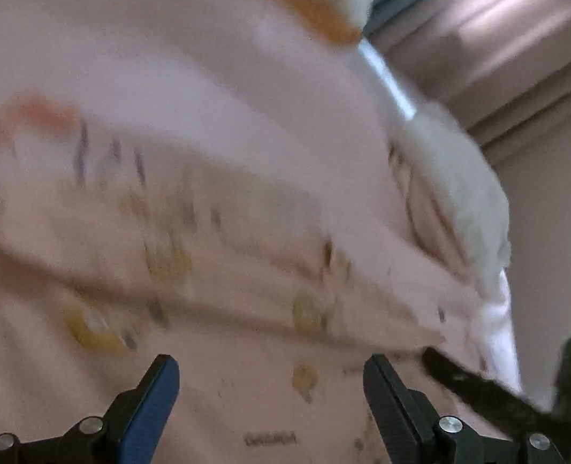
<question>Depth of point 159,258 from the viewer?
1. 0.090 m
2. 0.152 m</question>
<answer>2</answer>
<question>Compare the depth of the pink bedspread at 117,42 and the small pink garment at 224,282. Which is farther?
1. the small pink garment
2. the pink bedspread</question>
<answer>2</answer>
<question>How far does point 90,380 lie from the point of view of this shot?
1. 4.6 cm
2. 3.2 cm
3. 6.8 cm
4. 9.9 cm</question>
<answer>4</answer>
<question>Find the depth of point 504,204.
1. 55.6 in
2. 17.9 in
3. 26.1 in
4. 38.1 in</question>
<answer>2</answer>
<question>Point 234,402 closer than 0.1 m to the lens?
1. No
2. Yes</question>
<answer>1</answer>
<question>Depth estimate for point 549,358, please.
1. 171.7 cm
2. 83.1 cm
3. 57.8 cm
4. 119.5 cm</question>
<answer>2</answer>
